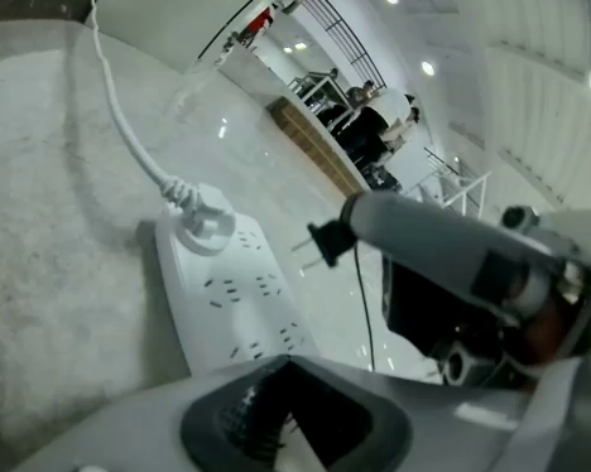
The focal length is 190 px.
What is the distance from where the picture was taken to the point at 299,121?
148.7cm

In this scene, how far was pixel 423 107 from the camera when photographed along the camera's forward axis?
20.232 ft

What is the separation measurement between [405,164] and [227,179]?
698.9cm

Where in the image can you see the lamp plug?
[325, 242]

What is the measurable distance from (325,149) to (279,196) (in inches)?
60.77

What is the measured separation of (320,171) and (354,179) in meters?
0.758

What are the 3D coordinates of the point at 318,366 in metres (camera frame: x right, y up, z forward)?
(0.014, -0.069, 0.086)

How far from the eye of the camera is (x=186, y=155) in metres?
0.207

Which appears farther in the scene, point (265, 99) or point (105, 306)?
point (265, 99)

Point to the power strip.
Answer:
(227, 304)

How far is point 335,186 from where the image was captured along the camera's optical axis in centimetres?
163.0

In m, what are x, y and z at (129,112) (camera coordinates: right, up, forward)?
(-0.197, 0.161, 0.168)

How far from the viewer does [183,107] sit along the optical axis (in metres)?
0.290

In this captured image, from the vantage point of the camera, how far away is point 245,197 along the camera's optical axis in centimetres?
26.3

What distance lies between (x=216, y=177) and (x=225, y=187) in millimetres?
18

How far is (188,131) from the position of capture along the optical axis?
0.248 meters

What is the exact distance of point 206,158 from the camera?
0.241 m
